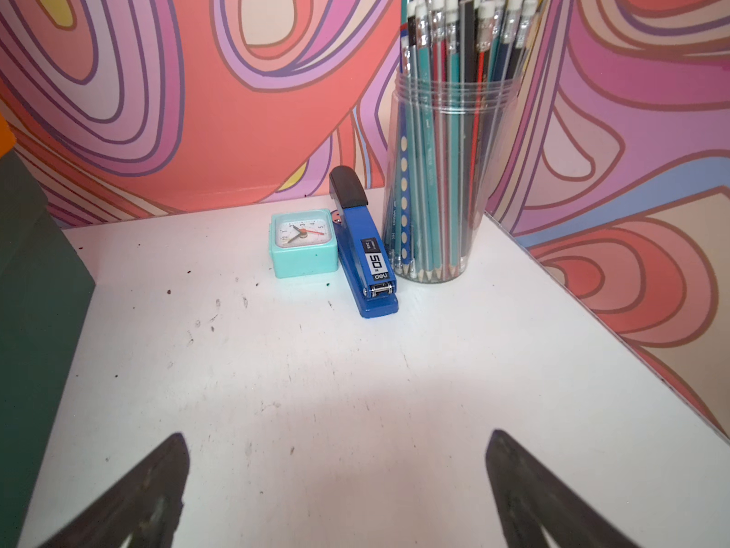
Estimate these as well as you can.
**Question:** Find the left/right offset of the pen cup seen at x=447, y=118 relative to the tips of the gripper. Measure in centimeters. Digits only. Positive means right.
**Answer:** +7.0

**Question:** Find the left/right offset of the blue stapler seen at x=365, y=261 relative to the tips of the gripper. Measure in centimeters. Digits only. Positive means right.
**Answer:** +1.9

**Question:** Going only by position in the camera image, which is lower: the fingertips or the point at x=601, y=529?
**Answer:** the point at x=601, y=529

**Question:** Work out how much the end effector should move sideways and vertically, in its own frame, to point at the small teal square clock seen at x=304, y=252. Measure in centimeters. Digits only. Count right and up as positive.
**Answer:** (-3.5, -2.2)

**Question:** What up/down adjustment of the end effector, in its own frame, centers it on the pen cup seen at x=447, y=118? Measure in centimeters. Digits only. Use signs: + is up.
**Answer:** +8.3

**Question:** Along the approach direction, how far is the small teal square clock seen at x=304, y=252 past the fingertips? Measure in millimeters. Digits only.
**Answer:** 199

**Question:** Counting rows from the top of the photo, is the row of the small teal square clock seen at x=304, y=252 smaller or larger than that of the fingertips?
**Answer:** smaller

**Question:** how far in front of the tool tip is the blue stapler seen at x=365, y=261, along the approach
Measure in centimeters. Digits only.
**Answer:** 17.0

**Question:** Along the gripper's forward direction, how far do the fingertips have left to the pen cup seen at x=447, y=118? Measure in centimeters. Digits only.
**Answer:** 16.3

